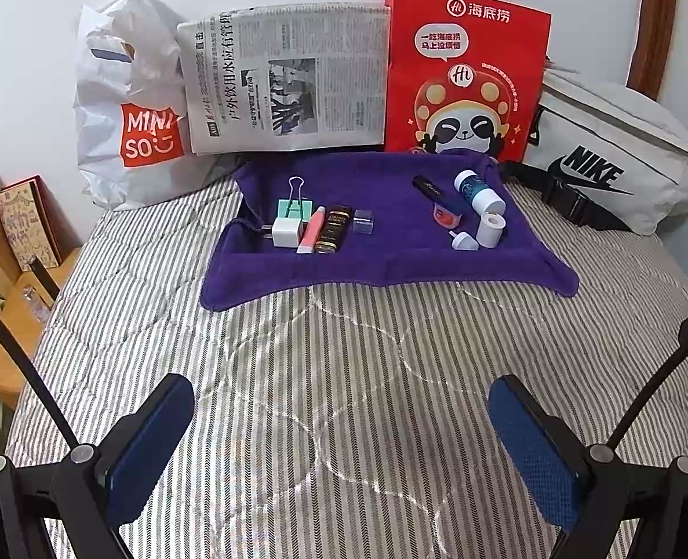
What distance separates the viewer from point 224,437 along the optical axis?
0.244 metres

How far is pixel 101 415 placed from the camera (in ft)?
0.803

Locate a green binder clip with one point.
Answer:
(295, 204)

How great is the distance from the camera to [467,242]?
0.361 m

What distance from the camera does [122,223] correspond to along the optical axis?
0.429m

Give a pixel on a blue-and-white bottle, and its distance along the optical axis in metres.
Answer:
[478,191], 0.410 metres

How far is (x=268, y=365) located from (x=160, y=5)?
0.528 m

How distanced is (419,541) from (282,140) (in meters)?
0.447

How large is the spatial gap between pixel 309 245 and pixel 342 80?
0.228 metres

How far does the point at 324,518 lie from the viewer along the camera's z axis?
20.4 centimetres

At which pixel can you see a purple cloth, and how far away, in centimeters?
(394, 262), 32.9 centimeters

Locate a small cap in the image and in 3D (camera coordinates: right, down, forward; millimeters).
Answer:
(463, 240), at (128, -41, 362)

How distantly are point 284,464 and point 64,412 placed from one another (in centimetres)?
22.1

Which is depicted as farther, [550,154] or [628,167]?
[550,154]

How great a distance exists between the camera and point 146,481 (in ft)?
0.232

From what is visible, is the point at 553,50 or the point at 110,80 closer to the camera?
the point at 110,80

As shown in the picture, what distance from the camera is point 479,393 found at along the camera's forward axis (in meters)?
0.269

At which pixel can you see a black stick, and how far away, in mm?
(429, 187), 449 mm

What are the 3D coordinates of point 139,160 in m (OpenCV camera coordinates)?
(-0.259, -0.150, 0.378)

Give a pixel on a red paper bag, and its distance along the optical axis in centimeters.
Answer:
[463, 76], 40.2 centimeters

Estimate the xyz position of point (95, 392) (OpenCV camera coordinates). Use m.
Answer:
(-0.230, 0.106, 0.259)

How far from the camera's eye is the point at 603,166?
39.9cm
